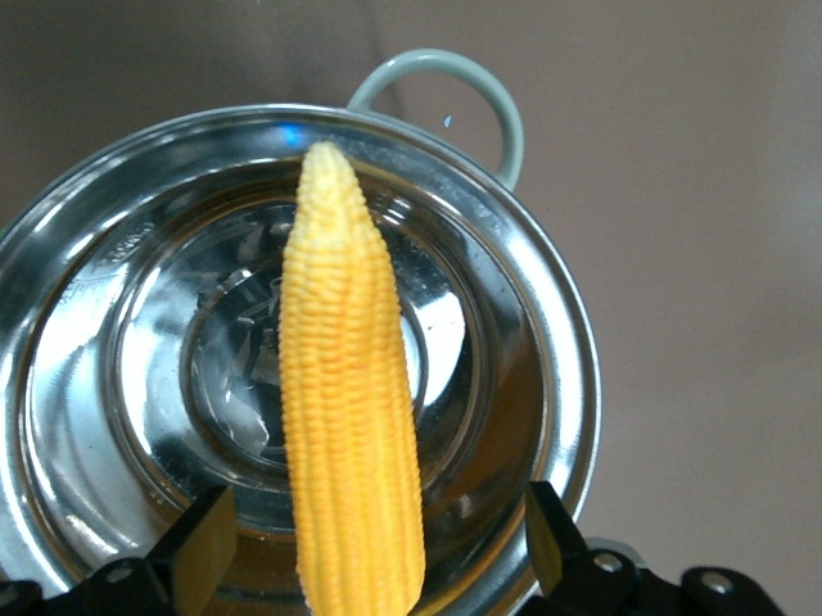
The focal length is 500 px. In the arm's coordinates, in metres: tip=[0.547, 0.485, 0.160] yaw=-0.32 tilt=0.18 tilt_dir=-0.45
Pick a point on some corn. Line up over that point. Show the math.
Corn: at (343, 377)
Where the gripper would land: (377, 474)
Error right in the picture ≈ -0.011 m
Error up in the picture ≈ 0.036 m
Picture right, in the arm's axes = (cos(yaw), sin(yaw)) = (cos(-0.32), sin(-0.32)) = (0.949, -0.315)
Picture up, in the arm's axes = (-sin(yaw), cos(yaw)) = (0.315, 0.949)
Move = error right · picture right + error up · picture up = -0.011 · (0.949, -0.315) + 0.036 · (0.315, 0.949) = (0.001, 0.038) m
Goal = tip + move = (0.547, 0.485) + (0.001, 0.038) = (0.548, 0.523) m
Length of the move = √(0.001² + 0.038²) = 0.038 m
Already lined up (within 0.02 m)? 0.038 ≥ 0.02, so no
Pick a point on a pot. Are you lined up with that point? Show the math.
Pot: at (141, 270)
Where the gripper would land: (377, 474)
Error right in the picture ≈ -0.093 m
Error up in the picture ≈ 0.070 m
Picture right, in the arm's axes = (cos(yaw), sin(yaw)) = (cos(-0.32), sin(-0.32)) = (0.949, -0.315)
Picture up, in the arm's axes = (-sin(yaw), cos(yaw)) = (0.315, 0.949)
Move = error right · picture right + error up · picture up = -0.093 · (0.949, -0.315) + 0.070 · (0.315, 0.949) = (-0.066, 0.096) m
Goal = tip + move = (0.547, 0.485) + (-0.066, 0.096) = (0.481, 0.581) m
Length of the move = √((-0.066)² + 0.096²) = 0.116 m
Lined up (within 0.02 m)? 0.116 ≥ 0.02, so no
